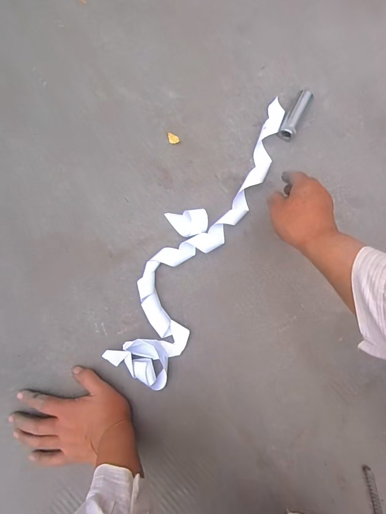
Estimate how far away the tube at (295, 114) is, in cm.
49.8
